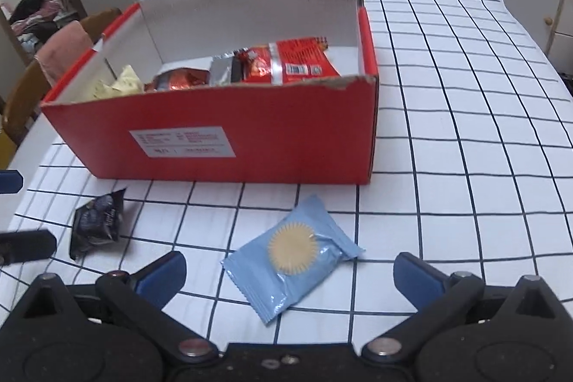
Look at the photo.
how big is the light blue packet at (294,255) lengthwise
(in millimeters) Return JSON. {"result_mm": 82}
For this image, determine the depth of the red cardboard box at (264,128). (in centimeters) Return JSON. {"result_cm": 20.6}
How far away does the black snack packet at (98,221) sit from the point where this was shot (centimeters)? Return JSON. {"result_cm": 23.3}
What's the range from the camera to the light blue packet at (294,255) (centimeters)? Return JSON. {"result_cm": 20.9}
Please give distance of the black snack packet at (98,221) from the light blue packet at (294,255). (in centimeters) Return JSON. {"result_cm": 16.7}
